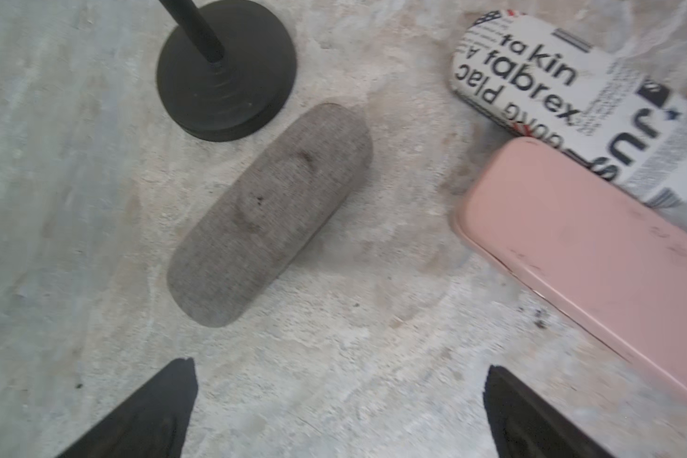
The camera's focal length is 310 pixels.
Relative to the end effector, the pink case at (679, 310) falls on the right.
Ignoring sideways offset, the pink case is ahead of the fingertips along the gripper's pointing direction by 54 millimeters.
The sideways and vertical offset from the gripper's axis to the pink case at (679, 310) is 171 millimeters to the right and 34 millimeters down.
